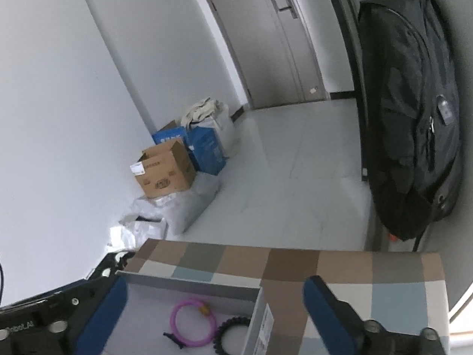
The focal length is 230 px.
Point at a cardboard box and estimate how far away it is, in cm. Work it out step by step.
Pixel: (165, 173)
Edge pixels: (136, 181), (190, 159)
Span in pixels = √((190 - 136)² + (181 - 159)²) = 58 px
Actual span ≈ 29.7 cm
Depth = focal length · actual span / span in pixels = 230 · 29.7 / 58 = 117.8 cm
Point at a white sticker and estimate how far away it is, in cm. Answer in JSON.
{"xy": [256, 351], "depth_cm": 16.0}
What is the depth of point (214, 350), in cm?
20.1
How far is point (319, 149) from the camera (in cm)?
125.2
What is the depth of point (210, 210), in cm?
115.6
